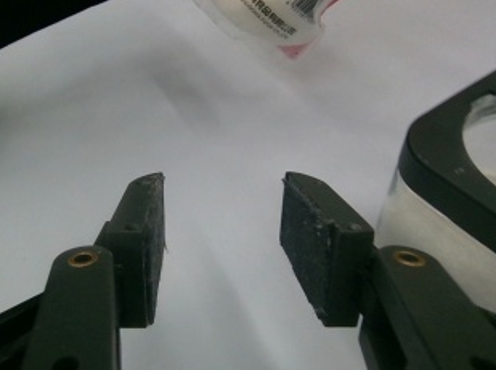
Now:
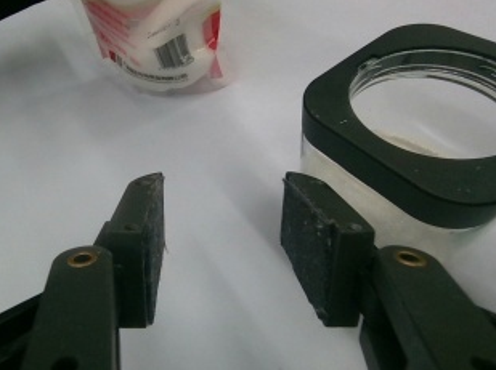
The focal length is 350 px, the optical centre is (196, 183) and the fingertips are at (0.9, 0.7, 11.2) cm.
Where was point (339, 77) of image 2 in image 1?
[449, 116]
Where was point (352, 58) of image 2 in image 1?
[464, 94]
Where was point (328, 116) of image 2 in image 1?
[439, 162]
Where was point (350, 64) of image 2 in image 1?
[462, 101]
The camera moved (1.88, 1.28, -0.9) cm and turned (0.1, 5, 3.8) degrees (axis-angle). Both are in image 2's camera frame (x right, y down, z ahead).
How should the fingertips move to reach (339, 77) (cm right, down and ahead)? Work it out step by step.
In image 1: (449, 116)
Lens distortion: small
Corrected for the turn = (449, 116) rotated by (-0.1, -5, -3.8) degrees = (401, 106)
Disparity in x = 401 - 339 = 62 px
Pixels from centre = 401 - 196 = 205 px
Depth = (focal length * move right - pixels from centre * move ahead) / disparity = (350 * 1.88 - 205 * (-0.9)) / 62 = (658 - (-184.5)) / 62 = 842.5 / 62 = 13.6 cm
Right of the camera = (x - centre x) * depth / focal length = (339 - 196) * 13.6 / 350 = 5.6 cm
Down from the camera = (y - centre y) * depth / focal length = (77 - 183) * 13.6 / 350 = -4.1 cm
From the fingertips = (right, down, depth) - fingertips = (5.6, -4.1, 13.6) - (0.9, 0.7, 11.2) = (4.7, -4.8, 2.4) cm
Between the fingers? no
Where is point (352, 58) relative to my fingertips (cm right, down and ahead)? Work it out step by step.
In image 1: (464, 94)
Lens distortion: small
Corrected for the turn = (464, 94) rotated by (-0.1, -5, -3.8) degrees = (412, 84)
Disparity in x = 412 - 352 = 60 px
Pixels from centre = 412 - 196 = 216 px
Depth = (focal length * move right - pixels from centre * move ahead) / disparity = (350 * 1.88 - 216 * (-0.9)) / 60 = (658 - (-194.4)) / 60 = 852.4 / 60 = 14.2 cm
Right of the camera = (x - centre x) * depth / focal length = (352 - 196) * 14.2 / 350 = 6.3 cm
Down from the camera = (y - centre y) * depth / focal length = (58 - 183) * 14.2 / 350 = -5.1 cm
From the fingertips = (right, down, depth) - fingertips = (6.3, -5.1, 14.2) - (0.9, 0.7, 11.2) = (5.4, -5.8, 3.0) cm
Between the fingers? no
